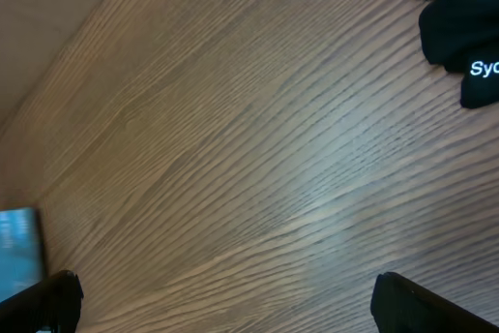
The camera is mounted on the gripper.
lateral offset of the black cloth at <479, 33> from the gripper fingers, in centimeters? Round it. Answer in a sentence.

The side-to-side move that centers the gripper on the black cloth at <479, 33> is 17 cm right.

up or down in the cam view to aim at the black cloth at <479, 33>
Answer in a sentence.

To be aimed dead at the black cloth at <479, 33>, I should move in my camera view up.

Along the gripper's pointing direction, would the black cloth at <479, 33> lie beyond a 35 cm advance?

No

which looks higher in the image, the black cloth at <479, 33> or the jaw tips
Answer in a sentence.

In the image, the black cloth at <479, 33> appears higher than the jaw tips.

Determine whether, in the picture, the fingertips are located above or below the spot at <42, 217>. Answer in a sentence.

In the picture, the fingertips are below the spot at <42, 217>.

